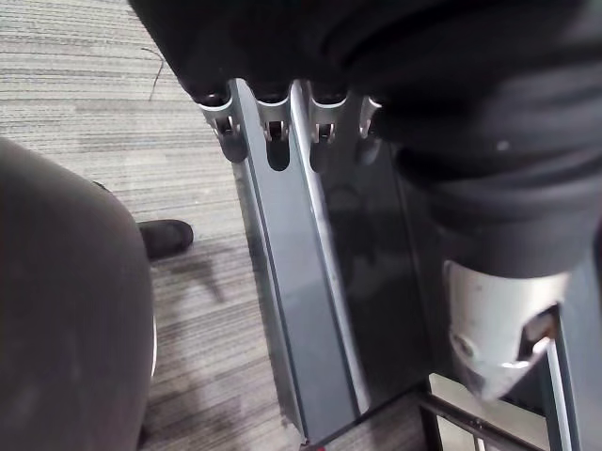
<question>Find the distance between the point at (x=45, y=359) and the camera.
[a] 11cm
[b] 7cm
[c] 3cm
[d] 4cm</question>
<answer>a</answer>
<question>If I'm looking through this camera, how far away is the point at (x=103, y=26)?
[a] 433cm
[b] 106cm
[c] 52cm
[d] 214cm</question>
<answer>c</answer>
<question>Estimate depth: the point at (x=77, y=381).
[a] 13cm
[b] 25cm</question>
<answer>a</answer>
